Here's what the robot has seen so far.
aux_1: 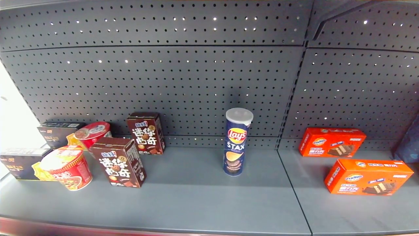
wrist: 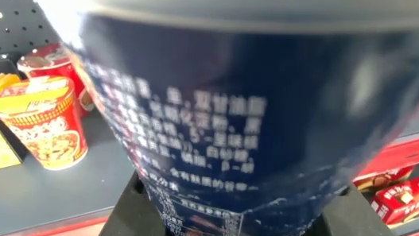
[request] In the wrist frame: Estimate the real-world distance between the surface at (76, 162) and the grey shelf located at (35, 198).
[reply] roughly 6.6 centimeters
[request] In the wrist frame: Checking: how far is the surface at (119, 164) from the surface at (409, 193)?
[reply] roughly 73.1 centimeters
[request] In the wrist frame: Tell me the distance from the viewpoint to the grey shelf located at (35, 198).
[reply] roughly 31.6 centimeters
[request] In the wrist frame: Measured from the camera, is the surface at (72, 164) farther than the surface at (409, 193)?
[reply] no
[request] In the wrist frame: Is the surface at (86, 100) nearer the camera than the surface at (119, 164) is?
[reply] no
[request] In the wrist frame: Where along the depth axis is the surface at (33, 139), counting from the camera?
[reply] roughly 31.2 centimeters
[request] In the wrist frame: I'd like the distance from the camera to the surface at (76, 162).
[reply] roughly 36.2 centimeters
